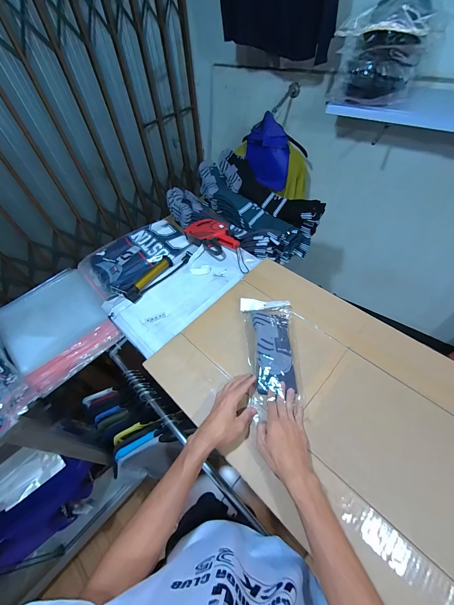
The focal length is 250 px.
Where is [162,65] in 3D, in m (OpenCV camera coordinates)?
(-0.386, -1.420, 1.507)

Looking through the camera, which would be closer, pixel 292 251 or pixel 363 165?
pixel 292 251

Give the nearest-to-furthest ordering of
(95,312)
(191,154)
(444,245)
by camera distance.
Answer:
(95,312)
(444,245)
(191,154)

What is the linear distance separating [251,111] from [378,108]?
0.807 meters

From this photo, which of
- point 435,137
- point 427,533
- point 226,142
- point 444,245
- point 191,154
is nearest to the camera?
point 427,533

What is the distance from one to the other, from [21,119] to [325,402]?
180.5 centimetres

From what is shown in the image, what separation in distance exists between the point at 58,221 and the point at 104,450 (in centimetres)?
139.5

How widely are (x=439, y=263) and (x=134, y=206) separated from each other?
6.471ft

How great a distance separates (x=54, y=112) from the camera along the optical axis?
1.308m

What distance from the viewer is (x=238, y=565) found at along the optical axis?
13.91 inches

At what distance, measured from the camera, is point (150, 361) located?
64.8 centimetres

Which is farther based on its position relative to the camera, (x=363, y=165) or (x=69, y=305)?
(x=363, y=165)

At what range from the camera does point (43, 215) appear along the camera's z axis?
5.113 ft

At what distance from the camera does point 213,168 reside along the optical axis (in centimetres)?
110.7

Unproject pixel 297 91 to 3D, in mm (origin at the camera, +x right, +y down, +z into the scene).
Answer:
(369, -1105, 1314)

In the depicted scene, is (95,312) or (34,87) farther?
(34,87)

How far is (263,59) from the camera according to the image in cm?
133.0

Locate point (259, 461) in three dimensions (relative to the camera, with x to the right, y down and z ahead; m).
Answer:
(0.065, 0.319, 0.504)

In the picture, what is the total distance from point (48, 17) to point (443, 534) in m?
2.115

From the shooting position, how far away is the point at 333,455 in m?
0.503

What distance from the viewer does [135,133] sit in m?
1.593

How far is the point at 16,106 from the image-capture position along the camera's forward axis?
1.202m

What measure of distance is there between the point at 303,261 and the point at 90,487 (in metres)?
1.687
